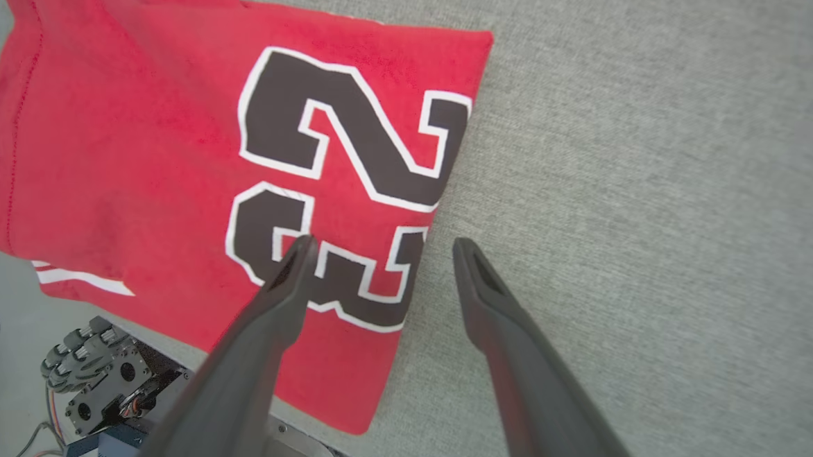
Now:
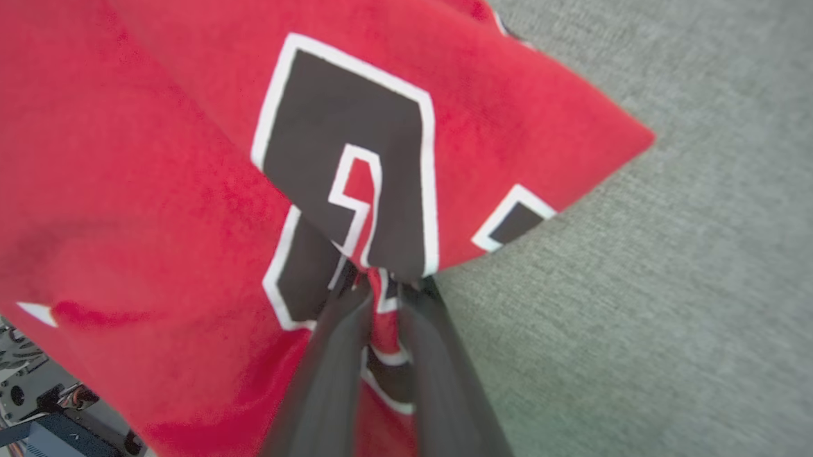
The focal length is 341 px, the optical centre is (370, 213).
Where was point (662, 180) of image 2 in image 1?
[512, 112]
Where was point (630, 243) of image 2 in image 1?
[501, 156]
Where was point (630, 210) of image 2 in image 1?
[496, 135]
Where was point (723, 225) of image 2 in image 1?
[557, 132]
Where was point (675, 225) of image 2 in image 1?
[526, 139]
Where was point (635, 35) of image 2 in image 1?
[478, 24]
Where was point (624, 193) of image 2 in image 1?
[490, 125]
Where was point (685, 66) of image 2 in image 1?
[513, 37]
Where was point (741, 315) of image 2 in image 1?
[584, 190]
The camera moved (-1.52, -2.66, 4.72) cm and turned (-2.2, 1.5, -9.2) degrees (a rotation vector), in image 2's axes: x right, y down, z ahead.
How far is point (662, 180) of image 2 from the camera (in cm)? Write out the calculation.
Same point in image 1: (512, 112)
Lens distortion: small
Corrected for the turn = (512, 112) rotated by (2.2, -1.5, 9.2) degrees = (518, 122)
Parallax in x = 518 - 662 = -144 px
Pixels from centre = 518 - 370 = 148 px
Depth = (focal length * move right - pixels from centre * move ahead) / parallax = (341 * (-1.52) - 148 * 4.72) / (-144) = (-518.32 - 698.56) / (-144) = -1216.88 / (-144) = 8.5 cm
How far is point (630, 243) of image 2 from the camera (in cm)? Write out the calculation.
Same point in image 1: (501, 156)
Lens distortion: small
Corrected for the turn = (501, 156) rotated by (2.2, -1.5, 9.2) degrees = (500, 164)
Parallax in x = 500 - 630 = -130 px
Pixels from centre = 500 - 370 = 130 px
Depth = (focal length * move right - pixels from centre * move ahead) / parallax = (341 * (-1.52) - 130 * 4.72) / (-130) = (-518.32 - 613.6) / (-130) = -1131.92 / (-130) = 8.7 cm
